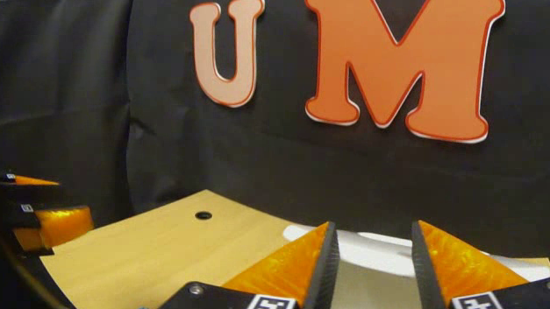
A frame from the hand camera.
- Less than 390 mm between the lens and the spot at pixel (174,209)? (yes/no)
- no
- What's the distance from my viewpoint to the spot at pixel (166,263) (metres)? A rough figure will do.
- ~0.59 m
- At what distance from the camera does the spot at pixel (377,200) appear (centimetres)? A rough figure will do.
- ~53 cm
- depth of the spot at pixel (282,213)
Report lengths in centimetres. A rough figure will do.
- ~71 cm
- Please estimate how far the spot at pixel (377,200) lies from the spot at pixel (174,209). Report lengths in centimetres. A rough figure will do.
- ~59 cm
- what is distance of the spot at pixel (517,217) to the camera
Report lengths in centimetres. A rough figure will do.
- ~37 cm
